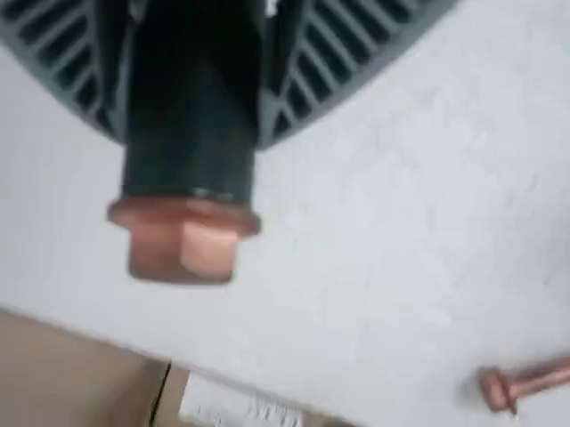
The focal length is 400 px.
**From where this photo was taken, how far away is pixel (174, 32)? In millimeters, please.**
About 107 mm.

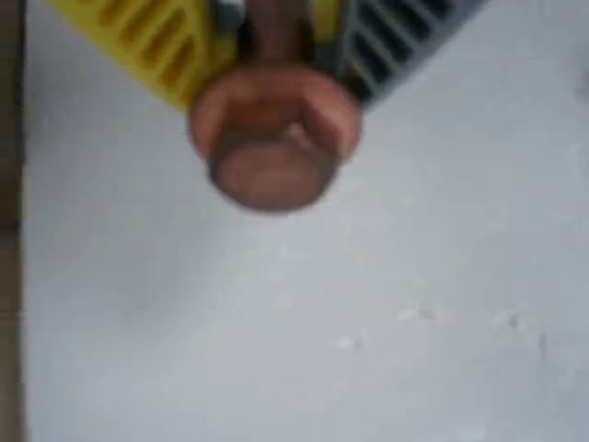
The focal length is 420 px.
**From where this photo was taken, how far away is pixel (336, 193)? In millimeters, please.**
About 177 mm.

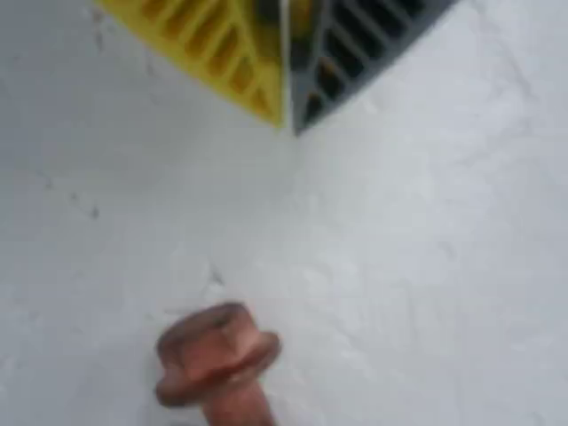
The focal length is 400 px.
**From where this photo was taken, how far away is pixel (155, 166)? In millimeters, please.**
About 157 mm.

